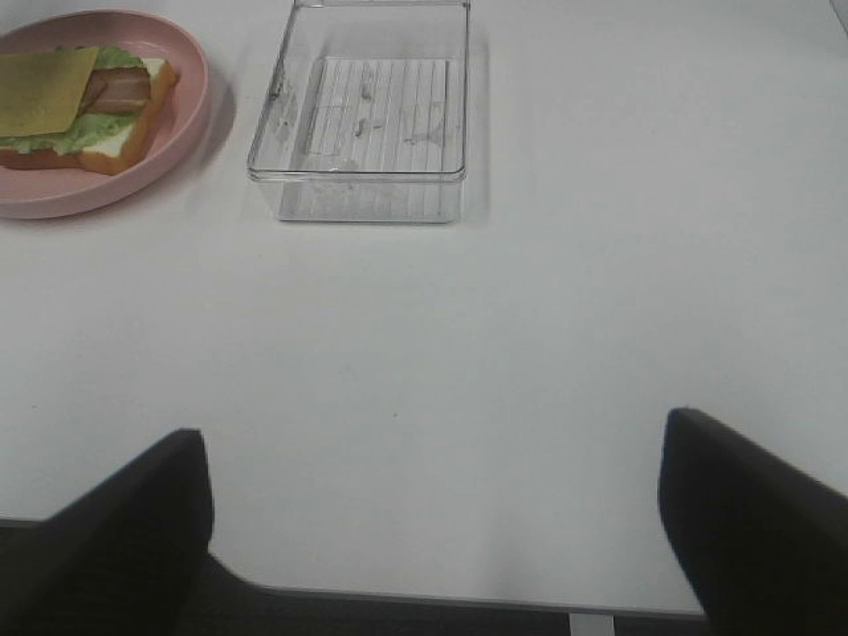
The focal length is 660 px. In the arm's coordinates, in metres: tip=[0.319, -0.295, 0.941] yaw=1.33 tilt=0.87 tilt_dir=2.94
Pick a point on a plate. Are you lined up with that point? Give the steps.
Plate: pixel (31, 192)
Where the gripper would land if lowered straight down: (431, 584)
Offset right in the image ≈ -0.267 m
Offset up in the image ≈ 0.246 m
Image right, in the arm's axes = (cos(yaw), sin(yaw)) = (cos(1.33), sin(1.33)) = (0.238, 0.971)
Image up, in the arm's axes = (-sin(yaw), cos(yaw)) = (-0.971, 0.238)
Move = offset right × image right + offset up × image up = -0.267 × (0.238, 0.971) + 0.246 × (-0.971, 0.238) = (-0.302, -0.201) m
Goal = tip + move = (0.319, -0.295) + (-0.302, -0.201) = (0.017, -0.496) m
Distance to move = √((-0.302)² + (-0.201)²) = 0.363 m
Lined up (within 0.02 m)? 0.363 ≥ 0.02, so no
